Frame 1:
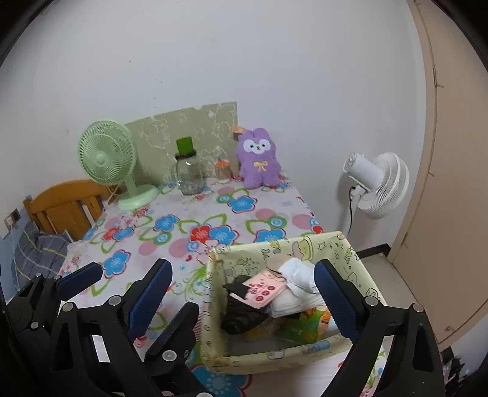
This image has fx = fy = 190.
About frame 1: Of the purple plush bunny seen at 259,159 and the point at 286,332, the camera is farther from the purple plush bunny seen at 259,159.
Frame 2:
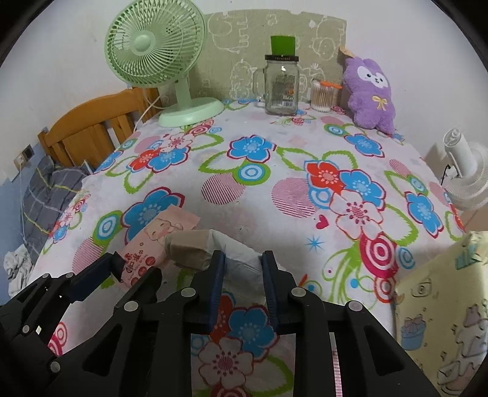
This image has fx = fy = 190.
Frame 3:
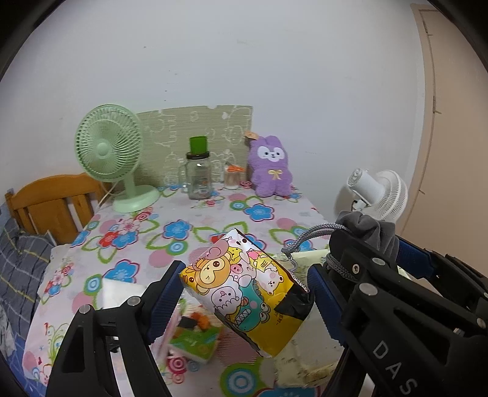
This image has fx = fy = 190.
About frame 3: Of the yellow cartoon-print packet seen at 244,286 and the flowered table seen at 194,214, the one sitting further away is the flowered table.
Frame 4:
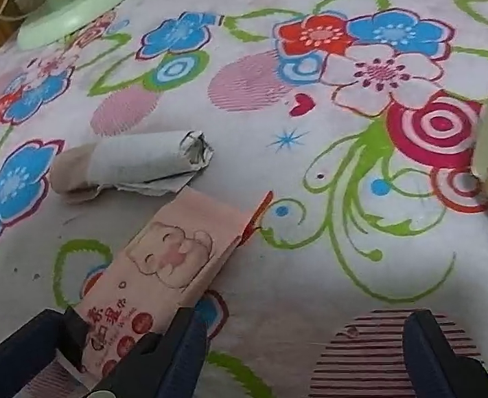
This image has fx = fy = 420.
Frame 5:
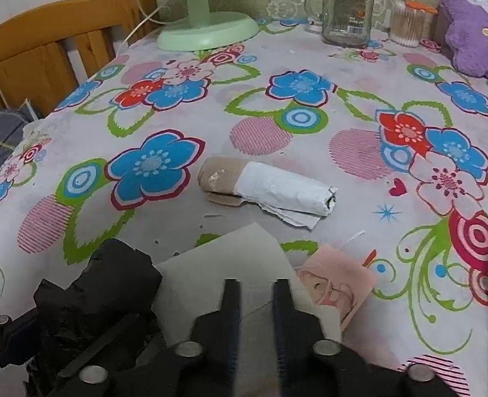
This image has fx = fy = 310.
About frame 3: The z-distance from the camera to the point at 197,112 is 21.9 inches.
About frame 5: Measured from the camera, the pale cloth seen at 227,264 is 5.9 inches away.
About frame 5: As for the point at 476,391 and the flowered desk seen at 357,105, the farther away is the flowered desk seen at 357,105.
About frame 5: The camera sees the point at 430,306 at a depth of 5.7 inches.
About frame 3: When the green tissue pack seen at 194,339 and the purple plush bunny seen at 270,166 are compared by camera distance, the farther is the purple plush bunny.
